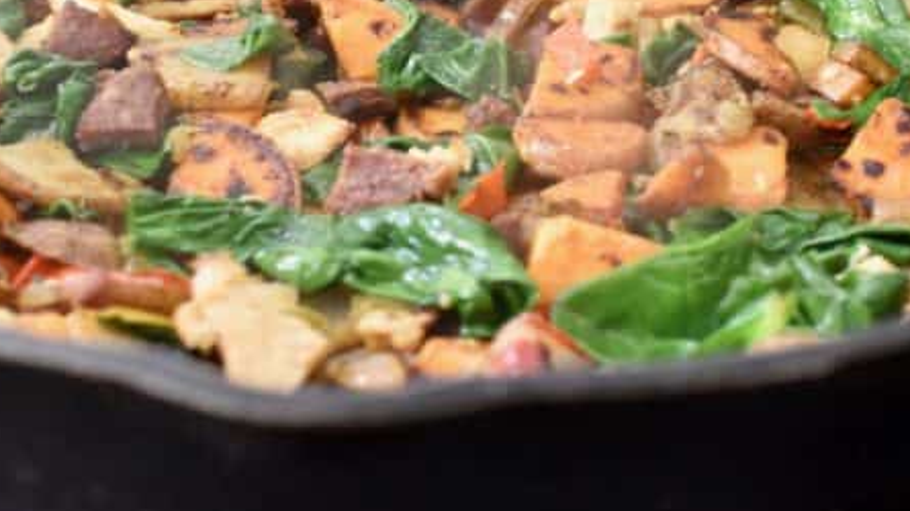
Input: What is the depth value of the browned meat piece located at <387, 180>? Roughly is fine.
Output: 43 centimeters
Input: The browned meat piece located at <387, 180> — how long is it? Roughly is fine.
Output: 2 centimeters
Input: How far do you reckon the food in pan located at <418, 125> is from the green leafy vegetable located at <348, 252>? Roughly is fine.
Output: 7 centimeters
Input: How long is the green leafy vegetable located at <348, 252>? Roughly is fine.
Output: 7 centimeters
